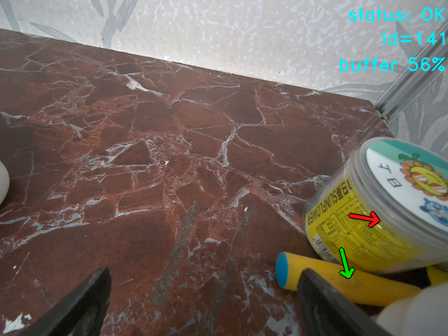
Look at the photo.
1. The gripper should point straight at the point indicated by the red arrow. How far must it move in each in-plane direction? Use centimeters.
Just 11.7 cm to the right and 0.1 cm up.
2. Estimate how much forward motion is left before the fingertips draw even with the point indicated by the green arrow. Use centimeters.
Still 3.4 cm.
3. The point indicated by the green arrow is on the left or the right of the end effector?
Should be right.
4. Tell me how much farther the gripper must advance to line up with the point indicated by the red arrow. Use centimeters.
It's 3.8 cm.
